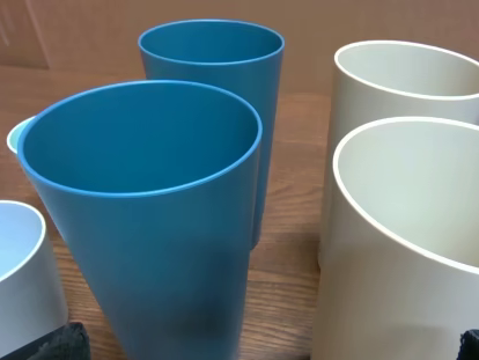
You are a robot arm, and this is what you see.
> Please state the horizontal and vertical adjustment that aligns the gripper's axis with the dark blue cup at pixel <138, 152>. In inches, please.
2.7 inches to the left, then 0.6 inches up
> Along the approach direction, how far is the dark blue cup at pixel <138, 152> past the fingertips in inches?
about 4.3 inches
